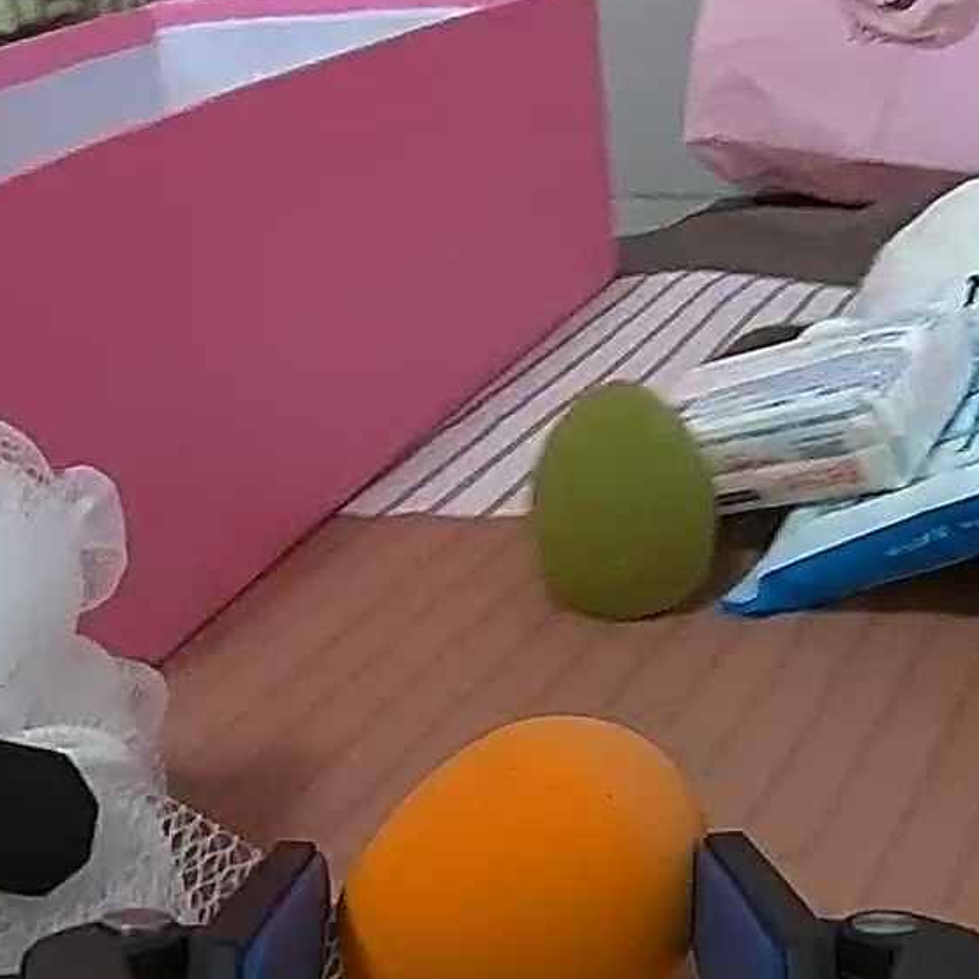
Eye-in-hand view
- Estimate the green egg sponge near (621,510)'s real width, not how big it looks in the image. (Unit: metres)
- About 0.038 metres.
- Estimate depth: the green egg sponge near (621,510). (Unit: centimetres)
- Looks like 26.5 centimetres.
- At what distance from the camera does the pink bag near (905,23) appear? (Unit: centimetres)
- Looks like 86.5 centimetres.
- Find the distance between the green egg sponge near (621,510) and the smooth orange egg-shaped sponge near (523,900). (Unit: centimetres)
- approx 13.5 centimetres
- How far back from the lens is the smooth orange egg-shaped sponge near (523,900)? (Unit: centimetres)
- The depth is 14.1 centimetres.
